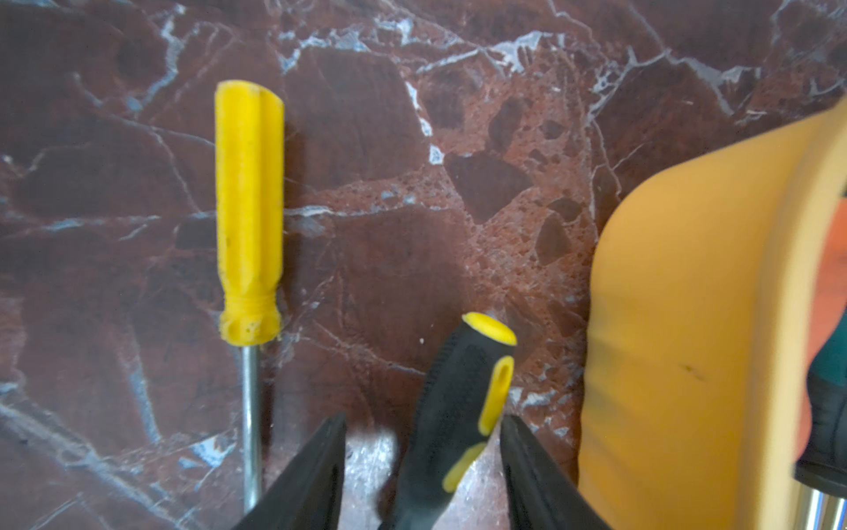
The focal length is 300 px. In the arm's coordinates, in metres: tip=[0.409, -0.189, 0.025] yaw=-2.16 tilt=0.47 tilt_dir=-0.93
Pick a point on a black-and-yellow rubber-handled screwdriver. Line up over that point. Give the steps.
Black-and-yellow rubber-handled screwdriver: at (469, 378)
Where the gripper would land: (421, 431)
Gap right in the image ≈ 0.013 m
Gap up in the image ≈ 0.020 m
Image right, in the arm's axes = (cos(yaw), sin(yaw)) = (cos(-2.16), sin(-2.16)) = (-0.556, -0.831)
Image up, in the arm's axes = (-sin(yaw), cos(yaw)) = (0.831, -0.556)
Move = gap right × image right + gap up × image up = 0.013 × (-0.556, -0.831) + 0.020 × (0.831, -0.556) = (0.009, -0.022) m
Goal = tip + move = (0.409, -0.189) + (0.009, -0.022) = (0.418, -0.211) m
Length of the move = √(0.009² + (-0.022)²) = 0.024 m
Lined up to begin with (within 0.02 m)? 0.024 ≥ 0.02, so no
